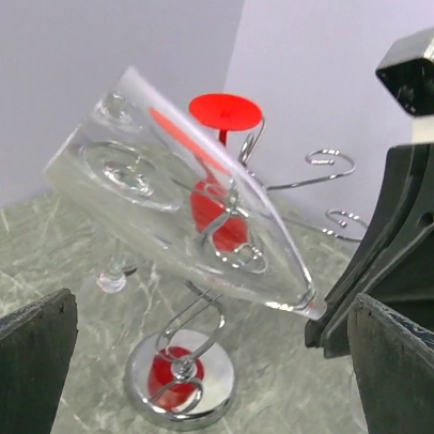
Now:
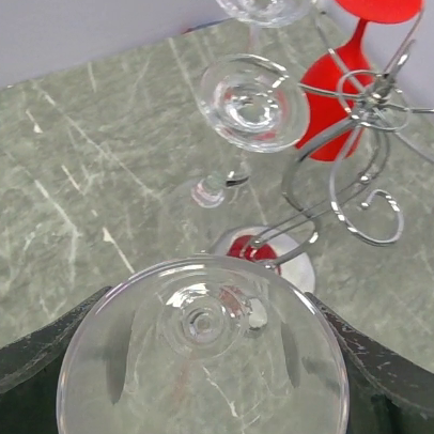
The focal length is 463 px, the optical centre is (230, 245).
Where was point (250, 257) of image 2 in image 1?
[170, 356]
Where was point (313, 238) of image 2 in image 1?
[221, 323]
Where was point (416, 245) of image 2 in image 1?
hidden
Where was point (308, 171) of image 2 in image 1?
hidden
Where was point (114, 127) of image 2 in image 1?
[28, 260]
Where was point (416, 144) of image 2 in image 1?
[307, 244]
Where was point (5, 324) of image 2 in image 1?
out of view
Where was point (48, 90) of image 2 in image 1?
out of view
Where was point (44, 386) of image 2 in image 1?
on the gripper
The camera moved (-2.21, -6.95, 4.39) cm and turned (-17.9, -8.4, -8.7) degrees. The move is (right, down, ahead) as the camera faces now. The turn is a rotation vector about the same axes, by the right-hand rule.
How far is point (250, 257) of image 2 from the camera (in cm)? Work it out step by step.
In image 1: (170, 356)
Lens distortion: small
Corrected for the turn = (170, 356) rotated by (17.9, 8.4, 8.7) degrees = (234, 204)
Shift in y = 204 - 257 = -53 px
Pixels from centre = 204 - 245 = -41 px
Depth = (focal length * move down - pixels from centre * move ahead) / shift = (463 * (-6.95) - (-41) * 4.39) / (-53) = (-3217.85 - (-179.99)) / (-53) = -3037.86 / (-53) = 57.3 cm
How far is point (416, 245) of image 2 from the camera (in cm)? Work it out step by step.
In image 1: hidden, so can't triangulate
Estimated depth ≈ 68.7 cm
